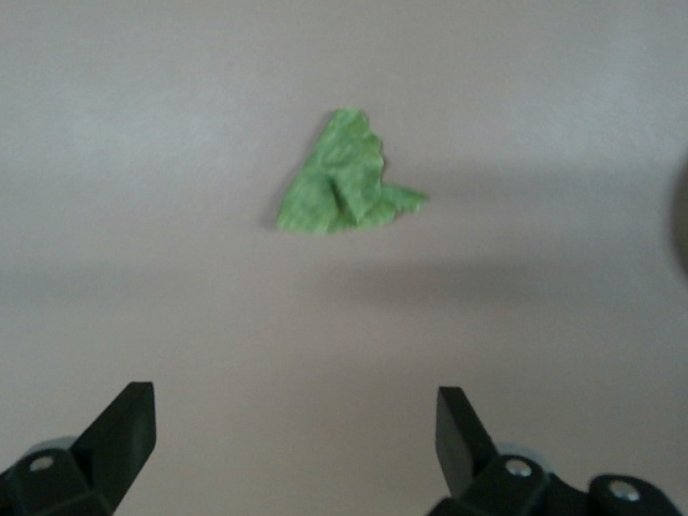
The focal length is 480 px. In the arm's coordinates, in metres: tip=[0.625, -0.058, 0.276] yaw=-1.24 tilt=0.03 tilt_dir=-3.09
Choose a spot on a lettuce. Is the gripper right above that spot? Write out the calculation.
Lettuce: pixel (345, 183)
Where the gripper would land: (318, 260)
Offset right in the picture ≈ 0.026 m
Offset up in the picture ≈ 0.070 m
Picture right, in the arm's axes = (cos(yaw), sin(yaw)) = (cos(-1.24), sin(-1.24)) = (0.325, -0.946)
Picture up, in the arm's axes = (-sin(yaw), cos(yaw)) = (0.946, 0.325)
Move = offset right × picture right + offset up × picture up = 0.026 × (0.325, -0.946) + 0.070 × (0.946, 0.325) = (0.075, -0.002) m
Target = tip + move = (0.625, -0.058) + (0.075, -0.002) = (0.700, -0.060) m
Length of the move = √(0.075² + (-0.002)²) = 0.075 m
Lined up (within 0.02 m)? 0.075 ≥ 0.02, so no
